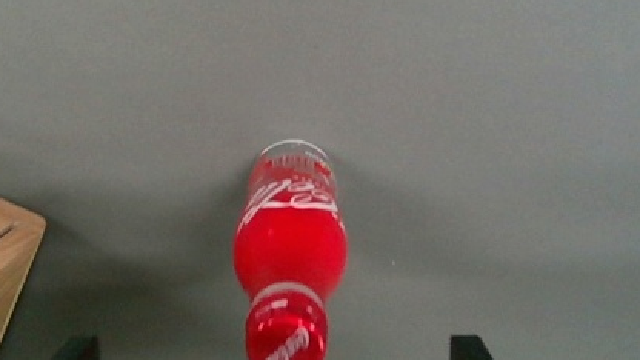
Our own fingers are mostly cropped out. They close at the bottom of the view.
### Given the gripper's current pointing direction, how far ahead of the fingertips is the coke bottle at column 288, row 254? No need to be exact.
8 centimetres

